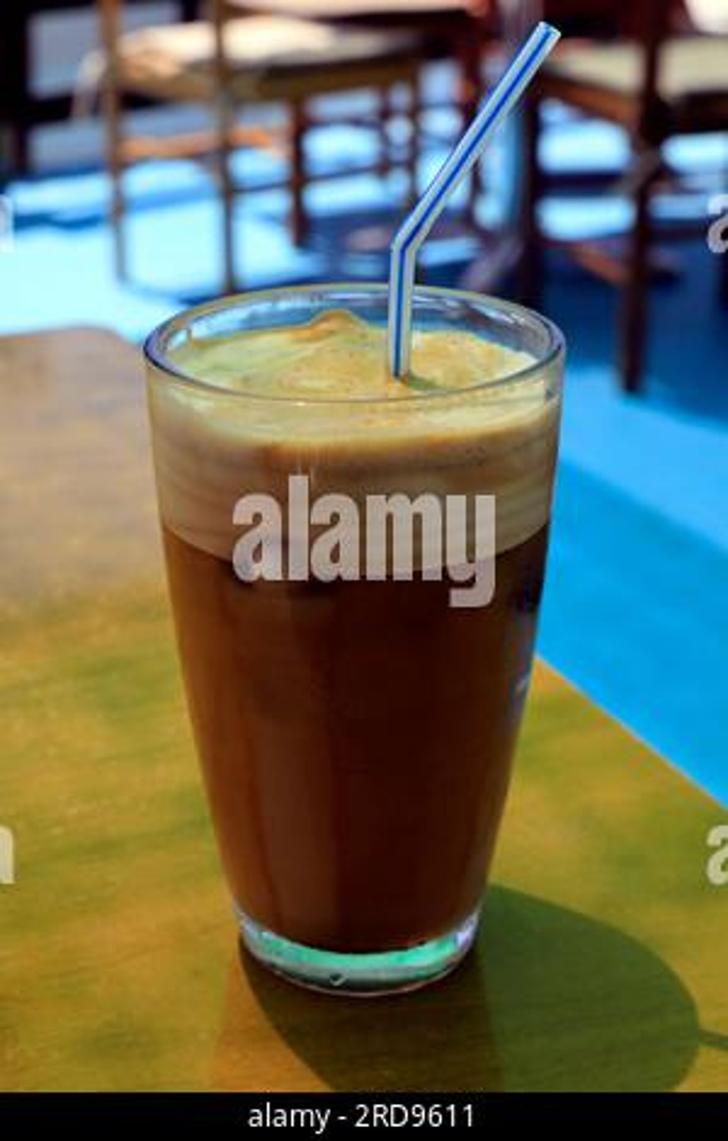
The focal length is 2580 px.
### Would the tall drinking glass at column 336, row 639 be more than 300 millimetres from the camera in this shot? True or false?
True.

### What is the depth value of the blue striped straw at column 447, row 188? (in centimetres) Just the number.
51.4

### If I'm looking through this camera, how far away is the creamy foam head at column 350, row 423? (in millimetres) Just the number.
505

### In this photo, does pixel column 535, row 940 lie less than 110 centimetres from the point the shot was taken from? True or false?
True.

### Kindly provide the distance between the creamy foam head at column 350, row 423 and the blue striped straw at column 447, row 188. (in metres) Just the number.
0.052

